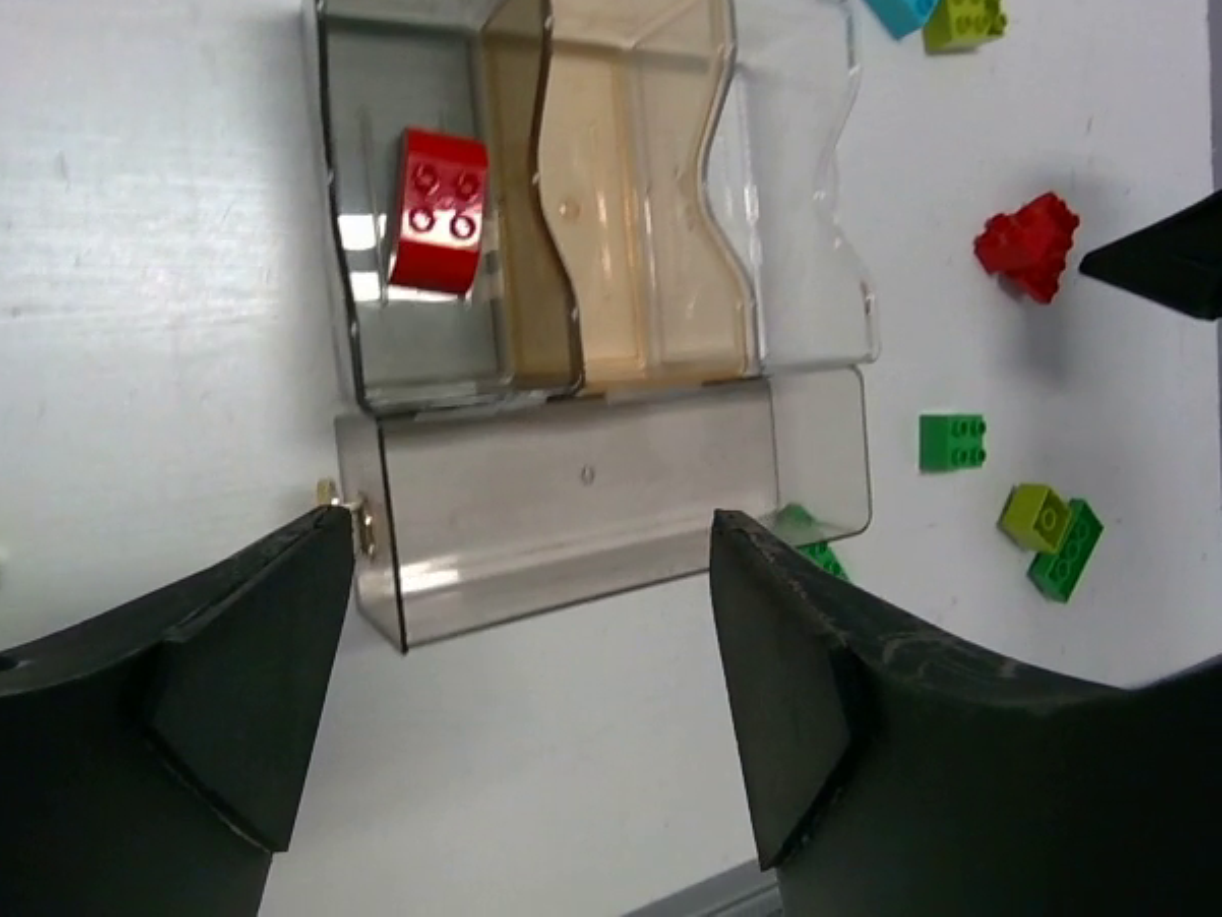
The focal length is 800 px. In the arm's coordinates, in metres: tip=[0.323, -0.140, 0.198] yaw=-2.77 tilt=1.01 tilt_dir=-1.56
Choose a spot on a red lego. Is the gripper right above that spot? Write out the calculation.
Red lego: pixel (442, 169)
Spot straight below the gripper: (314, 492)
Gap right in the image ≈ 0.040 m
Gap up in the image ≈ 0.123 m
Image right, in the arm's axes = (cos(yaw), sin(yaw)) = (cos(-2.77), sin(-2.77)) = (-0.932, -0.363)
Image up, in the arm's axes = (-sin(yaw), cos(yaw)) = (0.363, -0.932)
Move = gap right * image right + gap up * image up = 0.040 * (-0.932, -0.363) + 0.123 * (0.363, -0.932) = (0.007, -0.129) m
Goal = tip + move = (0.323, -0.140) + (0.007, -0.129) = (0.330, -0.269) m
Distance to move = sqrt(0.007^2 + (-0.129)^2) = 0.129 m
Lined up (within 0.02 m)? 0.129 >= 0.02, so no
